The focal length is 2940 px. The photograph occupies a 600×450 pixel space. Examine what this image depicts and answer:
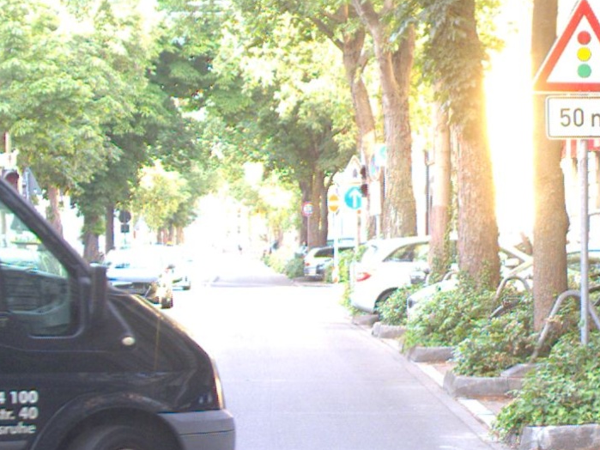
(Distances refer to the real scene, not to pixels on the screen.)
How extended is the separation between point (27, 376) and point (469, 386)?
16164 mm

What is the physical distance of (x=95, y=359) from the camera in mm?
14024

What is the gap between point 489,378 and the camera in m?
28.6

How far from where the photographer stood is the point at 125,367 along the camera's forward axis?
1413 centimetres

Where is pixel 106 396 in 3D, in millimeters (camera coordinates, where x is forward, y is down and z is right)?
(14100, 814, -927)

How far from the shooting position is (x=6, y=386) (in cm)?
1377

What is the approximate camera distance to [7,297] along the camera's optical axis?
14246 millimetres

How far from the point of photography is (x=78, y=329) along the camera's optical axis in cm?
1404

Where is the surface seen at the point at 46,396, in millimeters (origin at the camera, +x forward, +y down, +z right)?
(13948, 806, -1197)

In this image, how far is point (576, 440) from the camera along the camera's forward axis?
20.7m

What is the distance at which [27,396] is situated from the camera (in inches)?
545

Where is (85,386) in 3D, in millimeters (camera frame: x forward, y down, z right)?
(14031, 762, -1021)

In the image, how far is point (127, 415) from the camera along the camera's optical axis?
14069 millimetres
